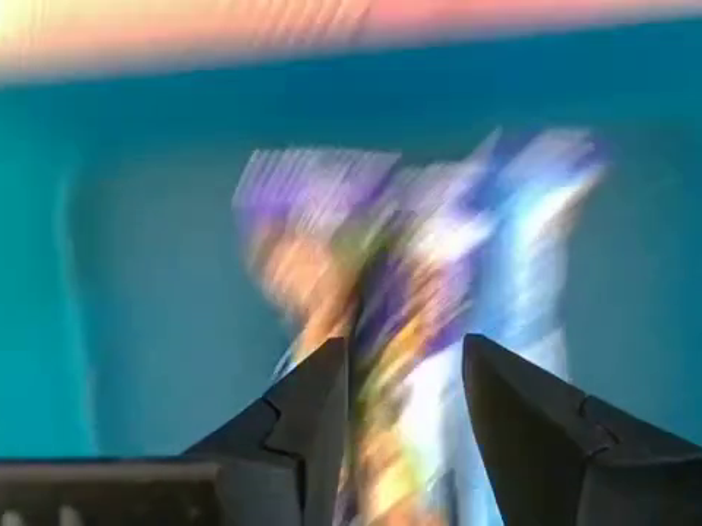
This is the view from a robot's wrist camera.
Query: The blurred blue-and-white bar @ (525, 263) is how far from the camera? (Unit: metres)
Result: 0.149 metres
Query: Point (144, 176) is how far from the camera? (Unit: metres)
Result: 0.162 metres
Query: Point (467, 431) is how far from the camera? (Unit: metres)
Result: 0.143 metres
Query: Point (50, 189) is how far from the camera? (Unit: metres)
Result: 0.153 metres
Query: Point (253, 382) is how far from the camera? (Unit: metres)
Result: 0.164 metres
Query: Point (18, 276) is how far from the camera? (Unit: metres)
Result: 0.138 metres
